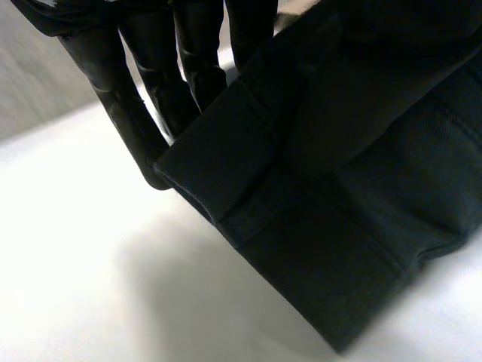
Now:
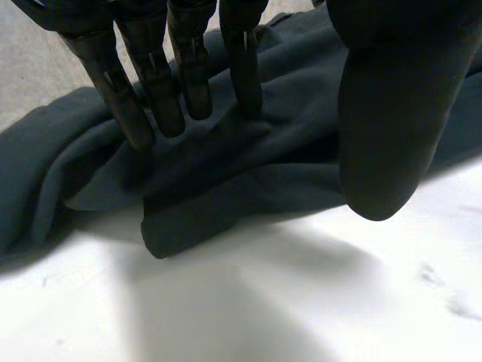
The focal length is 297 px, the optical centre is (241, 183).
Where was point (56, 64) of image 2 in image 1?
[14, 84]
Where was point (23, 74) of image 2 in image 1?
out of view
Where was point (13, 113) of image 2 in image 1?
out of view
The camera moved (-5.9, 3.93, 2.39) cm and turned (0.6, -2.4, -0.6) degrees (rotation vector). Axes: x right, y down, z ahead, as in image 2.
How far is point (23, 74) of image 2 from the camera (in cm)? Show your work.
Match in image 1: out of view, so can't triangulate
Estimated depth ≈ 53.8 cm
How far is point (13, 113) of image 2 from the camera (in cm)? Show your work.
Match in image 1: out of view, so can't triangulate
Estimated depth ≈ 54.4 cm
